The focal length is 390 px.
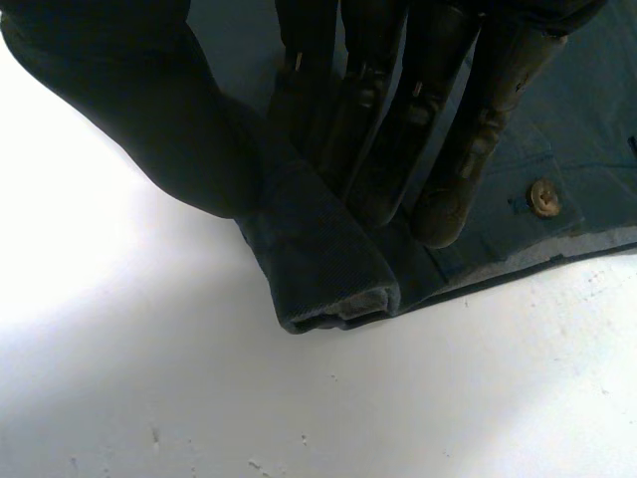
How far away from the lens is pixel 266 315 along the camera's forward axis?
0.15 metres

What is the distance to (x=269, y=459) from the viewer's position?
0.14 m

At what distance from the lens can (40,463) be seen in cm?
12.8
